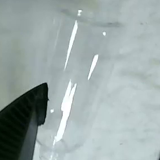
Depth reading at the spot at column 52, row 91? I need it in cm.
19.4cm
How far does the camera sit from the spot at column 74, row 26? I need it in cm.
17.5cm
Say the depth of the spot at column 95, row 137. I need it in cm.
21.5cm
